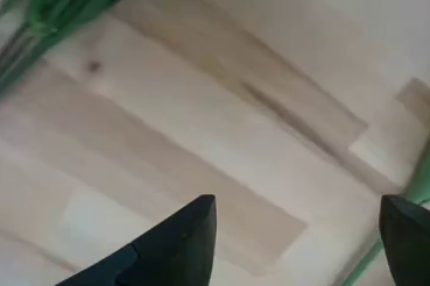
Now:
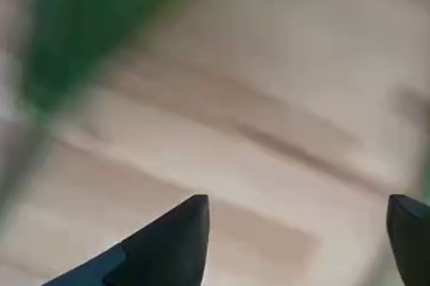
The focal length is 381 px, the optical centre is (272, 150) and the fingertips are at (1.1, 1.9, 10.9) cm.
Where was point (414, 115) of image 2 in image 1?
[422, 114]
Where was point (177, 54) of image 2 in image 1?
out of view
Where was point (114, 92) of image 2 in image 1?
[126, 23]
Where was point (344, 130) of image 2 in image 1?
[355, 117]
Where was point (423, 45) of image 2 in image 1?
out of view
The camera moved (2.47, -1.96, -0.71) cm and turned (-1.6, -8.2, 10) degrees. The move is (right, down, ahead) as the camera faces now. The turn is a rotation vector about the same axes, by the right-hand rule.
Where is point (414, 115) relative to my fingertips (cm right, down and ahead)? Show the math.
In image 1: (422, 114)
Lens distortion: small
Corrected for the turn = (422, 114) rotated by (1.6, 8.2, -10) degrees = (479, 68)
Parallax in x = 479 - 414 = 65 px
Pixels from centre = 479 - 272 = 207 px
Depth = (focal length * move right - pixels from centre * move ahead) / parallax = (381 * 2.47 - 207 * (-0.71)) / 65 = (941.07 - (-146.97)) / 65 = 1088.04 / 65 = 16.7 cm
Right of the camera = (x - centre x) * depth / focal length = (414 - 272) * 16.7 / 381 = 6.2 cm
Down from the camera = (y - centre y) * depth / focal length = (115 - 150) * 16.7 / 381 = -1.5 cm
Offset = (right, down, depth) - fingertips = (6.2, -1.5, 16.7) - (1.1, 1.9, 10.9) = (5.1, -3.4, 5.8) cm
Is that point where the fingertips would close? no
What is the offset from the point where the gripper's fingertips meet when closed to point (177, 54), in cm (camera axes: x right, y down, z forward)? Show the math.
In image 1: out of view, so can't triangulate
Estimated depth: about 15.3 cm
Right of the camera = (x - centre x) * depth / focal length = (177 - 272) * 15.3 / 381 = -3.8 cm
Down from the camera = (y - centre y) * depth / focal length = (54 - 150) * 15.3 / 381 = -3.9 cm
Offset = (right, down, depth) - fingertips = (-3.8, -3.9, 15.3) - (1.1, 1.9, 10.9) = (-4.9, -5.8, 4.4) cm
Is that point where the fingertips would close? no
